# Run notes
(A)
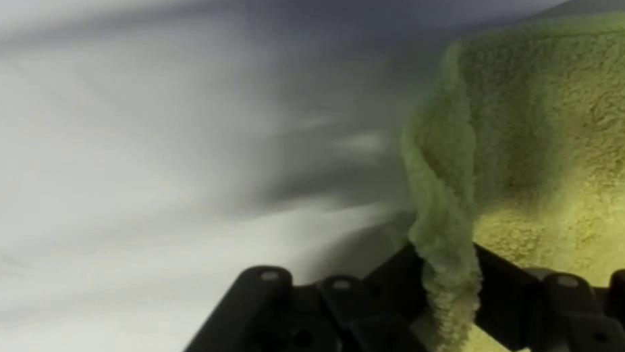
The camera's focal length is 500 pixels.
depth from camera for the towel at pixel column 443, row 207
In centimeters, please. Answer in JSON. {"estimate_cm": 13.7}
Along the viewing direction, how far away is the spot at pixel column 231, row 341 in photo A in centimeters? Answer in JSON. {"estimate_cm": 10.0}
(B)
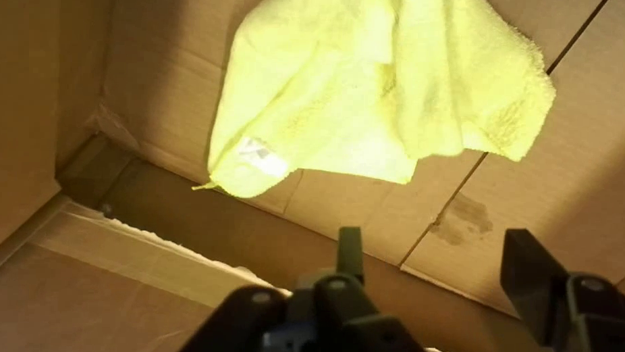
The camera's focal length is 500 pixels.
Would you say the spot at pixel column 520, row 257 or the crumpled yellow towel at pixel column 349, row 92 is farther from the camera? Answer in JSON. {"estimate": "crumpled yellow towel at pixel column 349, row 92"}
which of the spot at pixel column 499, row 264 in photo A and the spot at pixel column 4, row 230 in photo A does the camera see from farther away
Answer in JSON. {"estimate": "spot at pixel column 4, row 230 in photo A"}
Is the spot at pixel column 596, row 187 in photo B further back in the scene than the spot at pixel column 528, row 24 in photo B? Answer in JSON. {"estimate": true}
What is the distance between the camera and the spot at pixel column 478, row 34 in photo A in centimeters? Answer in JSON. {"estimate_cm": 14.6}
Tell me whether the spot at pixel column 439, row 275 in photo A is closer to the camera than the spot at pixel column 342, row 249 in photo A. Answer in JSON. {"estimate": true}
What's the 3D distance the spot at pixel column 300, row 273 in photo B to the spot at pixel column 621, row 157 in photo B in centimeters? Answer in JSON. {"estimate_cm": 25.6}
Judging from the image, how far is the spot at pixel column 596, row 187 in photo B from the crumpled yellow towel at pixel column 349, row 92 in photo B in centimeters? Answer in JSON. {"estimate_cm": 20.4}
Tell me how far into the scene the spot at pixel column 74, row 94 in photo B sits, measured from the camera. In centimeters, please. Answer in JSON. {"estimate_cm": 34.6}
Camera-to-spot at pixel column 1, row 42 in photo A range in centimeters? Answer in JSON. {"estimate_cm": 14.8}
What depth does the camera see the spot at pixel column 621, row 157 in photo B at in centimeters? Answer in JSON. {"estimate_cm": 34.5}
